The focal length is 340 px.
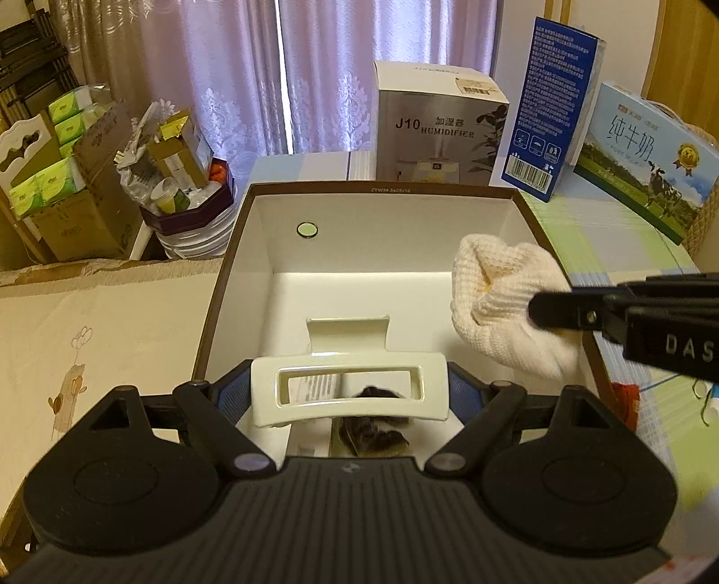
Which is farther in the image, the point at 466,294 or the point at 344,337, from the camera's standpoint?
the point at 466,294

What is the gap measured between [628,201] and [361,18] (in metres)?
1.06

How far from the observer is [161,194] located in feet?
2.42

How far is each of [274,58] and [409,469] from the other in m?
1.32

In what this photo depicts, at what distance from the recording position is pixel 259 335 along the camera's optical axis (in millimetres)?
288

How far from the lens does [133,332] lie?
607 millimetres

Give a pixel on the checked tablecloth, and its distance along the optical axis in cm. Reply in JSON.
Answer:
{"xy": [597, 234], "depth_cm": 40.0}

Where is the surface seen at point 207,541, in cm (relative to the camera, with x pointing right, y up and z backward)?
(-2.2, -4.0, -3.7)

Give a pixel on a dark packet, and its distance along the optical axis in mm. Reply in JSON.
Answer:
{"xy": [375, 426], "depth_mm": 220}

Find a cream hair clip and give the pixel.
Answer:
[349,390]

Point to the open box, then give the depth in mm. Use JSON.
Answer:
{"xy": [251, 251], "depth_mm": 265}

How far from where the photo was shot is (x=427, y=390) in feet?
0.41

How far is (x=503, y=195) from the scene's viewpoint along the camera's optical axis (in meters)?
0.27

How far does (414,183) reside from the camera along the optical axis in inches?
10.51

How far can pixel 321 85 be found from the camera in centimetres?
113.3

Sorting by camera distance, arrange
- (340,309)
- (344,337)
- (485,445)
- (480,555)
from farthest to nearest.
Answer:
(340,309) → (344,337) → (485,445) → (480,555)

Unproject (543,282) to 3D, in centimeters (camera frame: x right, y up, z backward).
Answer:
(11.0, 0.1, -16.9)

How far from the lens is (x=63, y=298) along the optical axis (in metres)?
0.66

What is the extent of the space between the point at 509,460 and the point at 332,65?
133.9cm

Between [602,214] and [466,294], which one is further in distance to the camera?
[602,214]

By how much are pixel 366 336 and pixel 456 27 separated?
4.256 feet
